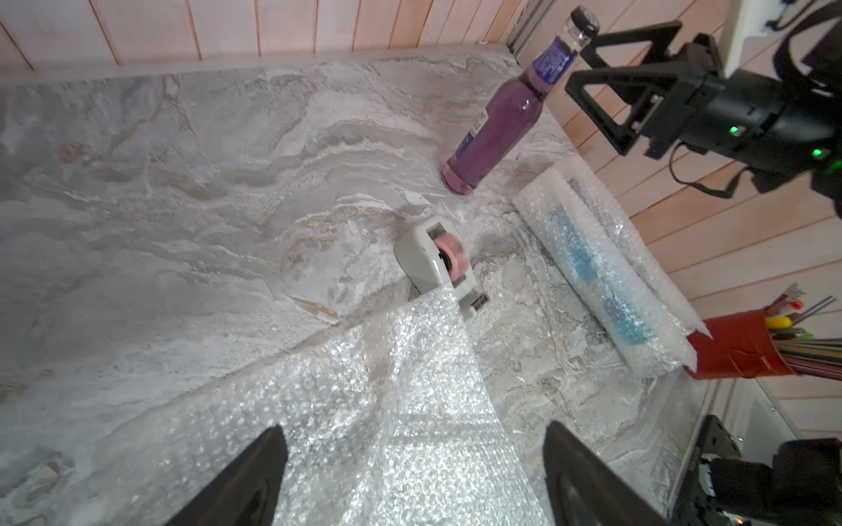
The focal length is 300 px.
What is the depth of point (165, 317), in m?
0.24
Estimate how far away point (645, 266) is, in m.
0.43
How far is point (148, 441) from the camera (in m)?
0.21
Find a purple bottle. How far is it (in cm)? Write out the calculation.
Location: (510, 115)
Edges: (500, 86), (540, 114)
Apparent span = sqrt((540 - 500)^2 + (114 - 86)^2) = 49 px
Physical span: about 4.9 cm
Depth = focal length * physical span / apparent span = 300 * 4.9 / 49 = 30.0 cm
